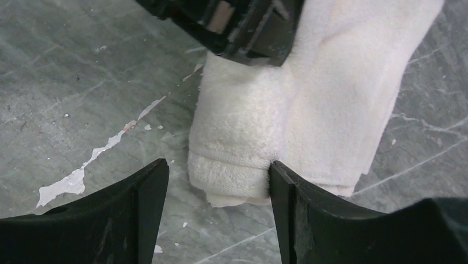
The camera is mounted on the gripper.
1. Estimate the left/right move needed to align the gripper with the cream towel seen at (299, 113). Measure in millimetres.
Right by 58 millimetres
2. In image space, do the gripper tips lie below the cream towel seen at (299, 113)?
Yes
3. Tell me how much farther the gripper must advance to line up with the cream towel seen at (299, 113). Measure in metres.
0.049 metres
